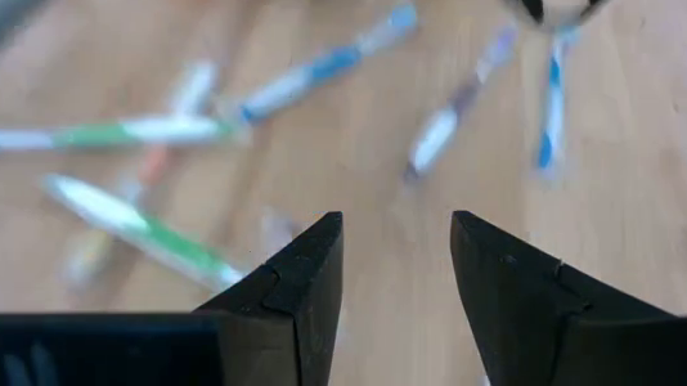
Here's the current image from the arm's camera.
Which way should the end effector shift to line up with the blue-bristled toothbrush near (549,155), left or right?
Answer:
Right
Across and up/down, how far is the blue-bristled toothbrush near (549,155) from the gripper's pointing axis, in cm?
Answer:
Right: 13 centimetres and down: 5 centimetres
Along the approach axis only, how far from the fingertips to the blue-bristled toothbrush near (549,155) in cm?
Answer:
19 centimetres
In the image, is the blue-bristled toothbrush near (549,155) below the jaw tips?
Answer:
No
